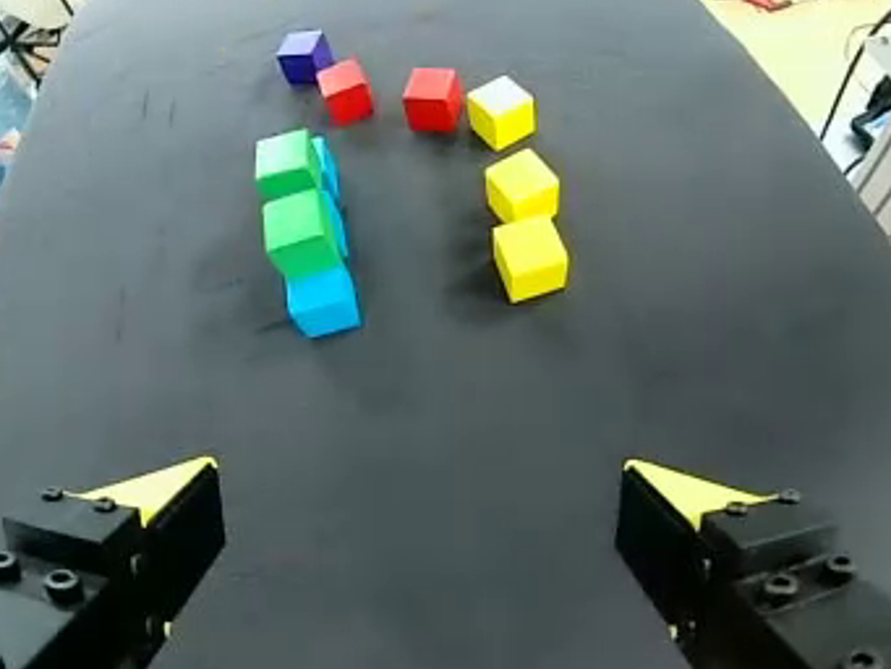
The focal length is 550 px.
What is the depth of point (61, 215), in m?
0.39
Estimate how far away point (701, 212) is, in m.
0.30
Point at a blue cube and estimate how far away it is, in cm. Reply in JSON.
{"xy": [325, 296], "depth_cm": 27.4}
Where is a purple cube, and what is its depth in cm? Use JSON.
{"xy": [301, 58], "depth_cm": 39.0}
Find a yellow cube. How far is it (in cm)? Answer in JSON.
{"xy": [534, 262], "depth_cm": 26.4}
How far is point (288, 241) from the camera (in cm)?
25.9
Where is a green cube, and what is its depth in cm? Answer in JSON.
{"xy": [301, 244], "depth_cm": 26.0}
